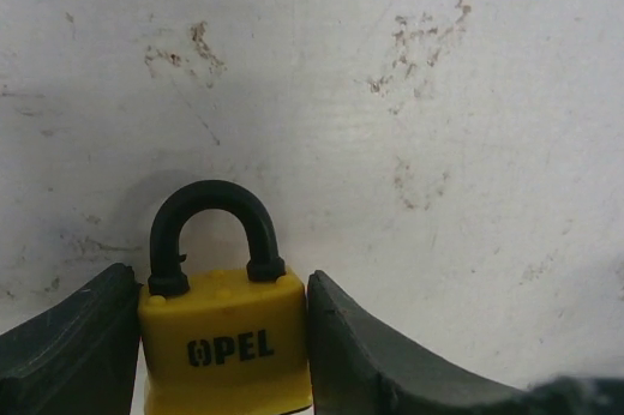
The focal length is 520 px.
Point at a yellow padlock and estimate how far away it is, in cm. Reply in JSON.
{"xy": [222, 317], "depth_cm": 12.7}
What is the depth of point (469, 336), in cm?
22.9
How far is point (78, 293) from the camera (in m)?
0.12
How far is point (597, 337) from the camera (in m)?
0.27
